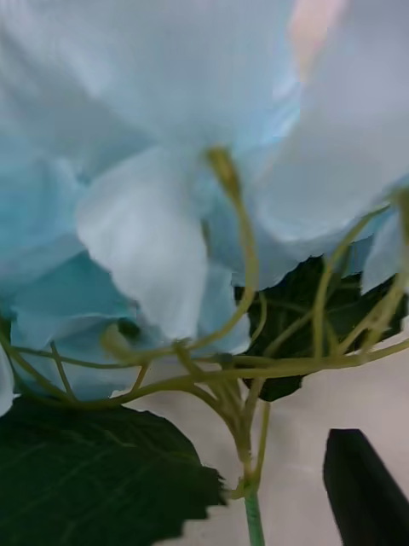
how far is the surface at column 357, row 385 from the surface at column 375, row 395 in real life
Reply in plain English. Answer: That's roughly 7 millimetres.
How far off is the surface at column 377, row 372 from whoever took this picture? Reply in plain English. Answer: Estimated at 120 millimetres.
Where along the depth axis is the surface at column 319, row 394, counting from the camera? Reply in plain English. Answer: Its depth is about 121 millimetres.
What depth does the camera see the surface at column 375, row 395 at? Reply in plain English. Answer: Around 120 millimetres.
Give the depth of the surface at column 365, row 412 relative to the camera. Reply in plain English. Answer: It's roughly 120 millimetres from the lens.
